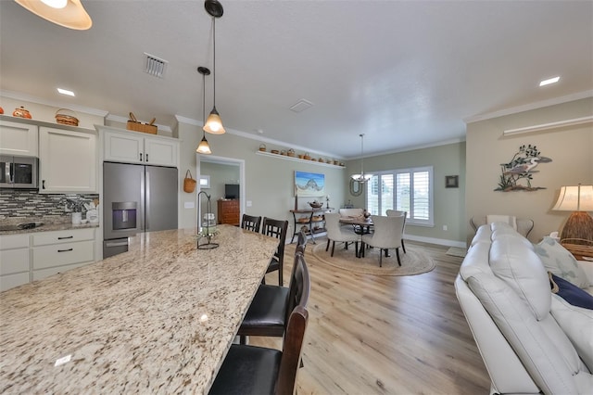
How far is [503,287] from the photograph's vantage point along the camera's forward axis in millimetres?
987

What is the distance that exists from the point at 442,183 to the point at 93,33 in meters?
6.55

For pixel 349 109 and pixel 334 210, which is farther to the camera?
pixel 334 210

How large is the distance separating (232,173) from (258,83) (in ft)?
17.7

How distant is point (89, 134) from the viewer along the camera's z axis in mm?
2852

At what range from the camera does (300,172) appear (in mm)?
5504

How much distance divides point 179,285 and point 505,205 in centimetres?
457

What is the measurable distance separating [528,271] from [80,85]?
4.41m

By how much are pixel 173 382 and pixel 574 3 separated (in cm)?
311

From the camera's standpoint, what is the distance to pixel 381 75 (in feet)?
7.67

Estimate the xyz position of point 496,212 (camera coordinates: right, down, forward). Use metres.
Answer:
(3.29, 0.25, 3.37)

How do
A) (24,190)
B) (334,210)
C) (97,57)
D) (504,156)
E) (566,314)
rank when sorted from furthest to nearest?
(334,210)
(504,156)
(24,190)
(97,57)
(566,314)

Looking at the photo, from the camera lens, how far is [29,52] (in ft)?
6.31

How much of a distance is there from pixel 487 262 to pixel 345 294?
1.73 metres

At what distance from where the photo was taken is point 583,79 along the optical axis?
2.42m

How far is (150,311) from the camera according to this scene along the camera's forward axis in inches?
28.0

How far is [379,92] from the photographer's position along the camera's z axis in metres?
2.71

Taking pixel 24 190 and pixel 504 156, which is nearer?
pixel 24 190

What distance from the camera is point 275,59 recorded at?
205cm

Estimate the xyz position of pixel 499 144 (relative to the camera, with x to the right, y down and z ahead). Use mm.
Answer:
(3314, -868, 3326)

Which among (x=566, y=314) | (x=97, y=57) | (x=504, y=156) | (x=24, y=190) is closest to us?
(x=566, y=314)

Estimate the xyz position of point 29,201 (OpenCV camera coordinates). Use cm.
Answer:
(-350, 5, 268)

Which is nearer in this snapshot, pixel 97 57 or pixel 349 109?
pixel 97 57
